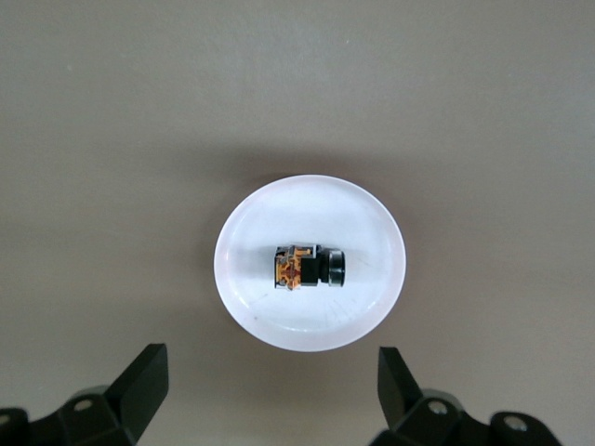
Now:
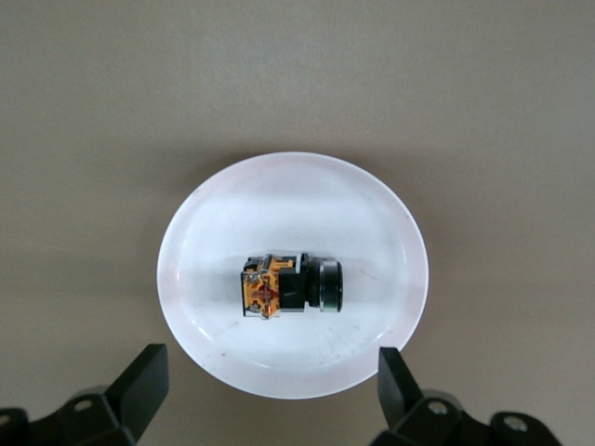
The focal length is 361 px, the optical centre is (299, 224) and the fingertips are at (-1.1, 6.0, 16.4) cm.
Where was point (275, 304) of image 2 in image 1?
[297, 279]
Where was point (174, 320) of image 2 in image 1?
[223, 291]
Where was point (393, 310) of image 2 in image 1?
[380, 289]
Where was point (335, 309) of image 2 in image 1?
[339, 285]
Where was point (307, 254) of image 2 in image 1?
[320, 245]
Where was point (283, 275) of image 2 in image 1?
[303, 259]
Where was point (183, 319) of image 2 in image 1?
[229, 290]
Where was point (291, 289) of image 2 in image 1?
[309, 269]
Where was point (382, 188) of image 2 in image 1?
[375, 201]
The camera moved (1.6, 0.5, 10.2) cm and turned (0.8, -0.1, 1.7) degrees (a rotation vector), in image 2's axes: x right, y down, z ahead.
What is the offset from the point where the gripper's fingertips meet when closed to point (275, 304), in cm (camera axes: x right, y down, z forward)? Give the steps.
Match in image 1: (297, 279)
Lens distortion: small
With the camera's turn undone = (297, 279) rotated by (-0.8, 0.1, -1.7) degrees = (299, 284)
Disparity in x = 299 - 275 = 24 px
Pixels from centre = 299 - 299 = 0 px
Depth = (focal length * move right - pixels from centre * move ahead) / disparity = (361 * 1.6 - 0 * 10.2) / 24 = (577.6 - 0) / 24 = 577.6 / 24 = 24.1 cm
Right of the camera = (x - centre x) * depth / focal length = (275 - 299) * 24.1 / 361 = -1.6 cm
Down from the camera = (y - centre y) * depth / focal length = (304 - 224) * 24.1 / 361 = 5.3 cm
Offset = (right, down, depth) - fingertips = (-1.6, 5.3, 24.1) - (-1.1, 6.0, 16.4) = (-0.5, -0.7, 7.7) cm
If I closed now, would that point be between the fingertips? no
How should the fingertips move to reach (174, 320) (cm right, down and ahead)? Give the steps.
Match in image 1: (223, 291)
Lens distortion: small
With the camera's turn undone = (223, 291) rotated by (-0.8, 0.1, -1.7) degrees = (226, 298)
Disparity in x = 226 - 174 = 52 px
Pixels from centre = 226 - 299 = -73 px
Depth = (focal length * move right - pixels from centre * move ahead) / disparity = (361 * 1.6 - (-73) * 10.2) / 52 = (577.6 - (-744.6)) / 52 = 1322.2 / 52 = 25.4 cm
Right of the camera = (x - centre x) * depth / focal length = (174 - 299) * 25.4 / 361 = -8.8 cm
Down from the camera = (y - centre y) * depth / focal length = (320 - 224) * 25.4 / 361 = 6.8 cm
Offset = (right, down, depth) - fingertips = (-8.8, 6.8, 25.4) - (-1.1, 6.0, 16.4) = (-7.7, 0.8, 9.0) cm
If I closed now, would that point be between the fingertips? no
